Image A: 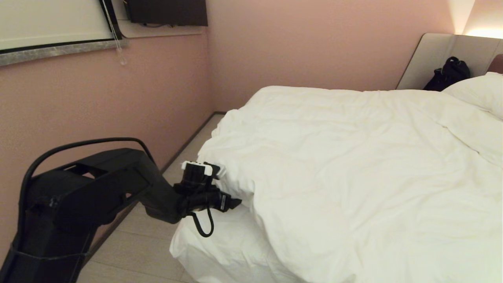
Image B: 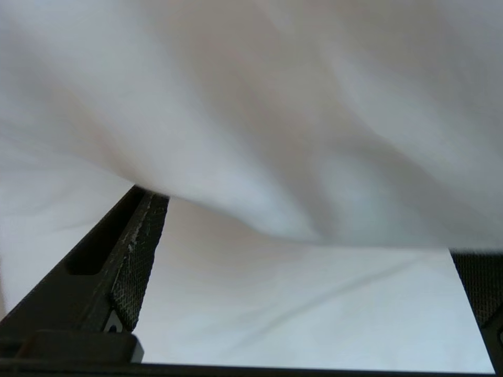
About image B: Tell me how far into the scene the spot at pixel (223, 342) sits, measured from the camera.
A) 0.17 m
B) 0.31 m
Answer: A
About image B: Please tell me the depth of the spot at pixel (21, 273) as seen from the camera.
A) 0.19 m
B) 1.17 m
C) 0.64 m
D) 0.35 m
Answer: A
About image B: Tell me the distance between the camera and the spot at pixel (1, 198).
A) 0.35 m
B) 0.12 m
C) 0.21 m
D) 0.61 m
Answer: C
